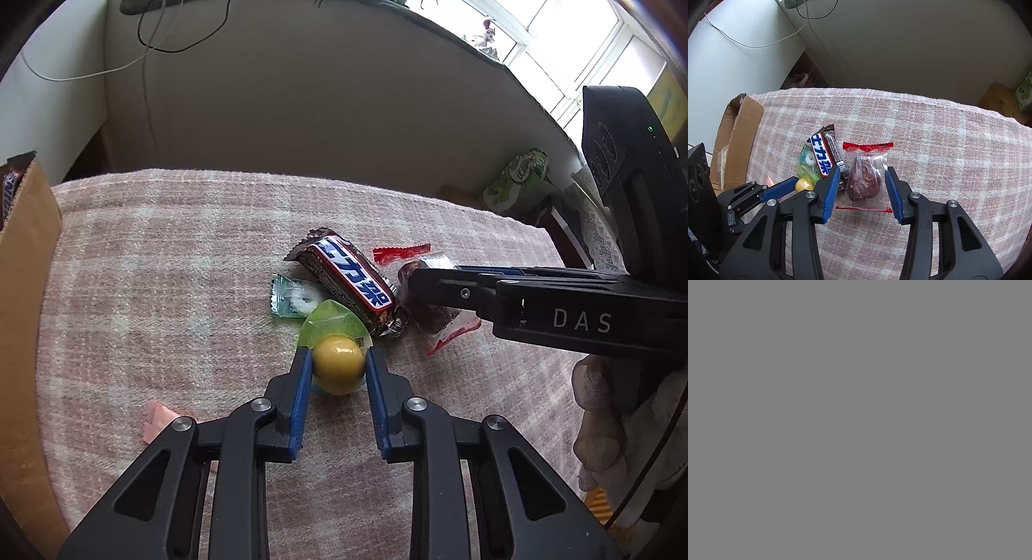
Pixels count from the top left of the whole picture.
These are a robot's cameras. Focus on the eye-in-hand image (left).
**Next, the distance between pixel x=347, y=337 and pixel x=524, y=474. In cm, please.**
9.7 cm

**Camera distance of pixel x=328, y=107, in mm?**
467 mm

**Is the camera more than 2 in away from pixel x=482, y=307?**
yes

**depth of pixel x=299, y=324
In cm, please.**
14.3 cm

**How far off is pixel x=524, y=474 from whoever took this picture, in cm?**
4.4 cm

